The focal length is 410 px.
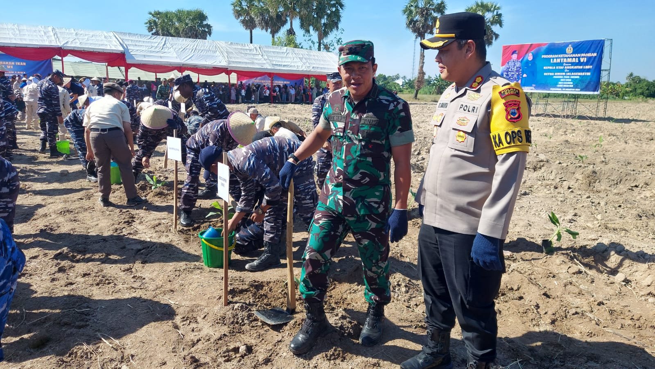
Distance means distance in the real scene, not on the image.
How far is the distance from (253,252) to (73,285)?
182 cm

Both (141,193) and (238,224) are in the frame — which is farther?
(141,193)

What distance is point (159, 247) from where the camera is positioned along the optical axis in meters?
4.97

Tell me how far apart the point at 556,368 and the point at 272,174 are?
2.70 meters

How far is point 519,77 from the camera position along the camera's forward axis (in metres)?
21.9

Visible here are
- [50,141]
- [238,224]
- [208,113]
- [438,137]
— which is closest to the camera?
[438,137]

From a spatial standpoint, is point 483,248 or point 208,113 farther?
point 208,113

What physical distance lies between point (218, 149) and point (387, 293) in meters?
2.49

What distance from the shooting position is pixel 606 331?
11.0 ft

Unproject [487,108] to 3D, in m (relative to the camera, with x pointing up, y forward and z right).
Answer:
(0.39, 2.10, 0.82)

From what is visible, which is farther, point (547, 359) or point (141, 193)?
point (141, 193)

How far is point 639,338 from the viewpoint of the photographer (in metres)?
3.24

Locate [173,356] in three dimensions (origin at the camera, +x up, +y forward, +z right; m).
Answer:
(-1.23, 2.94, -1.10)

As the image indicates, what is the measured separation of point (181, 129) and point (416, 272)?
466 centimetres

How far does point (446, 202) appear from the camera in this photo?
229cm

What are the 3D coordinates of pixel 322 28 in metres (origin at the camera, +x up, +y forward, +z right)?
(15.06, 39.78, -0.50)

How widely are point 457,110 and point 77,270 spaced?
4.18 metres

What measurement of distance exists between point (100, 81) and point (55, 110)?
12.7 meters

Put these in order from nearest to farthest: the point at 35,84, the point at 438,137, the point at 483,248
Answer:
the point at 483,248, the point at 438,137, the point at 35,84

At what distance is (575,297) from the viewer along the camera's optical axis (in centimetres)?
387

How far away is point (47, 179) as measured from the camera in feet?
27.3

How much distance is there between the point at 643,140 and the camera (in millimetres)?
12297

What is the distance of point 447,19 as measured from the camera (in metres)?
2.18
